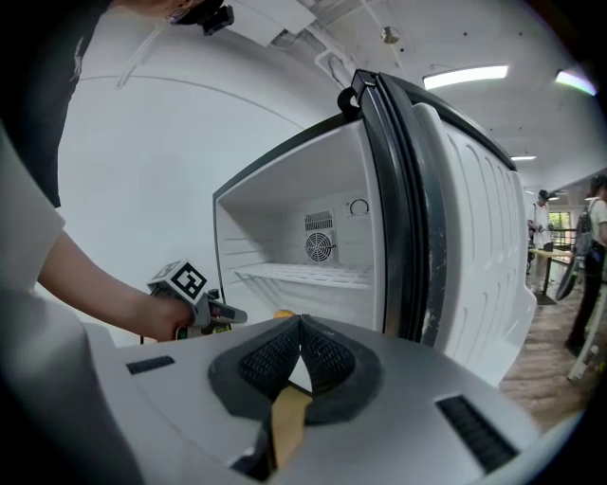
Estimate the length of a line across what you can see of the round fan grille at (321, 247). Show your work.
Real size ~ 7.9 cm
Edges: (305, 247), (332, 247)
Apparent size = 332 - 305 = 27 px
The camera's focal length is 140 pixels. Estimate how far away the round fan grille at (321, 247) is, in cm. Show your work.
Depth = focal length * real size / apparent size = 140 * 7.9 / 27 = 41.0 cm
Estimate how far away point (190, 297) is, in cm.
18.0
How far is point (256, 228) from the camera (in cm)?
42.4
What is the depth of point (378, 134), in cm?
9.1
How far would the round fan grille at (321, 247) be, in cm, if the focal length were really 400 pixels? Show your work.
Depth = focal length * real size / apparent size = 400 * 7.9 / 27 = 117.0 cm
